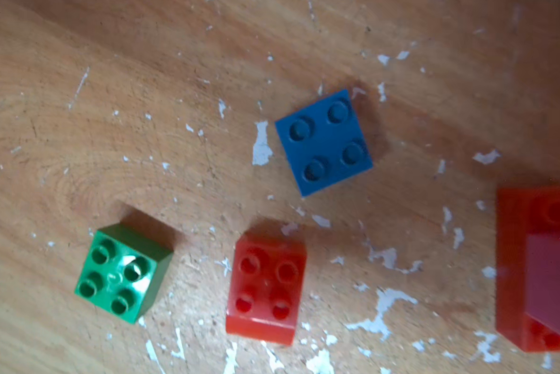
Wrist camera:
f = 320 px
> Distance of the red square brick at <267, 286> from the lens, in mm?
Roughly 140 millimetres
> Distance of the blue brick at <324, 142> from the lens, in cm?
Roughly 13.1 centimetres
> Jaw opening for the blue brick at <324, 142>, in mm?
Roughly 32 millimetres
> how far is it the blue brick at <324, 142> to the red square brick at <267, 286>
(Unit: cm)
Roughly 6.2 centimetres
